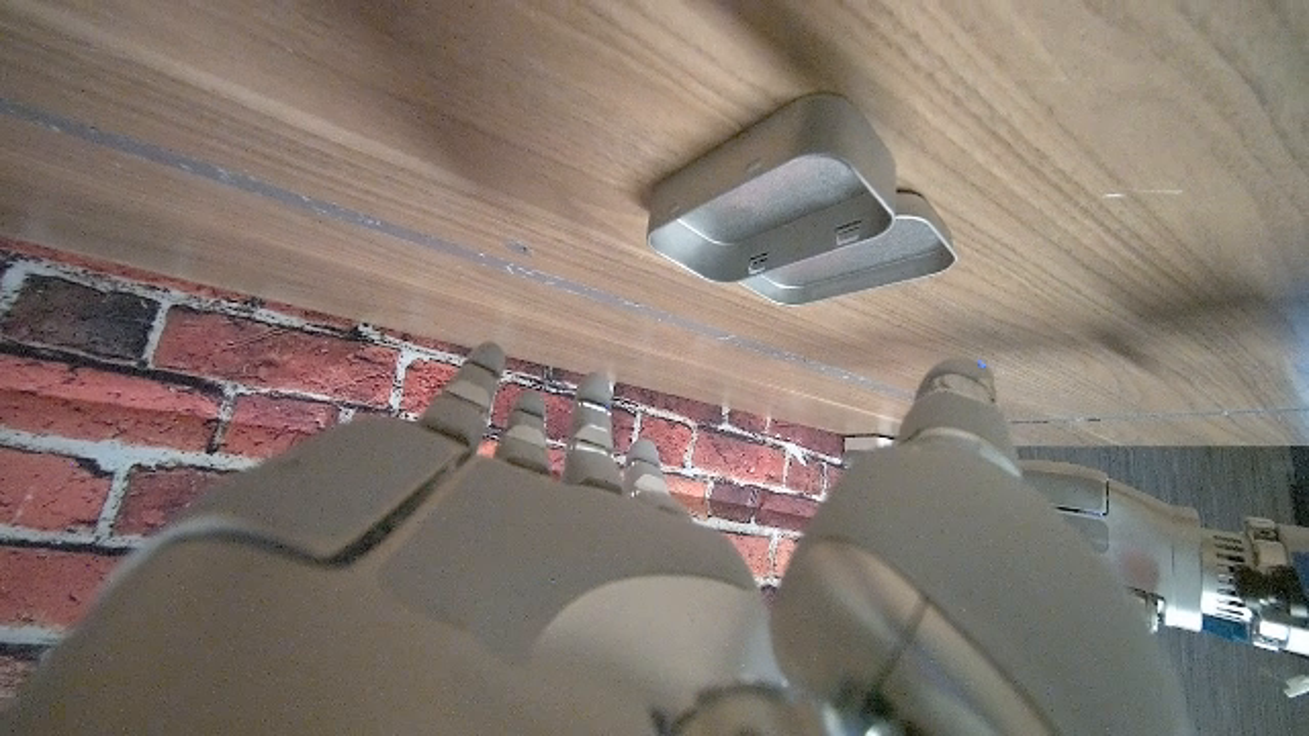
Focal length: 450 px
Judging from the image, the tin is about 9.8 centimeters long.
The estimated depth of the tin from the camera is 20.1 centimeters.
